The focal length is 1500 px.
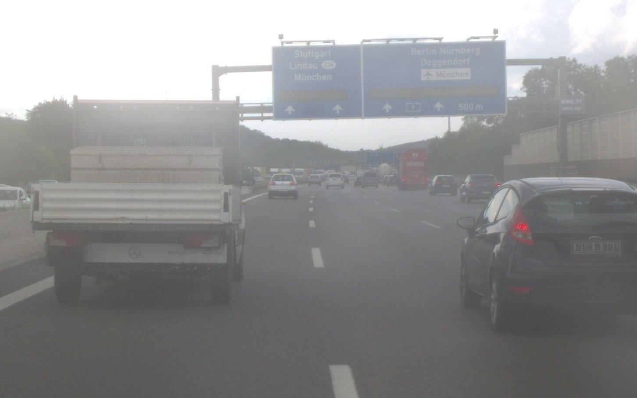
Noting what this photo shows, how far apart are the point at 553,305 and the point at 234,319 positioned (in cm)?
404

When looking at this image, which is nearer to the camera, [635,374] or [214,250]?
[635,374]

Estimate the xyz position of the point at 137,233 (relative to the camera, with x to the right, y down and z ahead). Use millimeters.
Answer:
(-1673, 318, 13836)

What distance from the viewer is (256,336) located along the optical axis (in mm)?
14080

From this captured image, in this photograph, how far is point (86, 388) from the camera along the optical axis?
418 inches

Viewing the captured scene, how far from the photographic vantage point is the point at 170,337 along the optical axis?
14129 mm

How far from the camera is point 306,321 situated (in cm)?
1554

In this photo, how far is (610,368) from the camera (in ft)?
39.2

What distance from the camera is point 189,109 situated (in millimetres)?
16582

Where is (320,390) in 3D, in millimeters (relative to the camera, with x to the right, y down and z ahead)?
(13, 1321, 10381)

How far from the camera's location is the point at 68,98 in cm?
1648

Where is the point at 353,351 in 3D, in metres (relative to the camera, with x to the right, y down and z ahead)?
(0.29, 1.29, 12.72)

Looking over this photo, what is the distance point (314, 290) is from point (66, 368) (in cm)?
782

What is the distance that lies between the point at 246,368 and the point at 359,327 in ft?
11.0

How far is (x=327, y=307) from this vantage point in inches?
666

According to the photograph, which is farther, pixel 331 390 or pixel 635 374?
pixel 635 374

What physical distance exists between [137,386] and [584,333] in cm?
370

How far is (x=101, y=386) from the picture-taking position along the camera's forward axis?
34.8ft

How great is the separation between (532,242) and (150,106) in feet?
18.8

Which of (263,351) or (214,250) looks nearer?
(263,351)

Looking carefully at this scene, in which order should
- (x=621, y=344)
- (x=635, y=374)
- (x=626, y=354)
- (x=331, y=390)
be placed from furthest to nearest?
(x=621, y=344), (x=626, y=354), (x=635, y=374), (x=331, y=390)

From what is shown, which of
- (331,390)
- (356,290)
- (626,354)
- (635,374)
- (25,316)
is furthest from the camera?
(356,290)

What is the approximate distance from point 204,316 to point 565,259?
12.6 feet
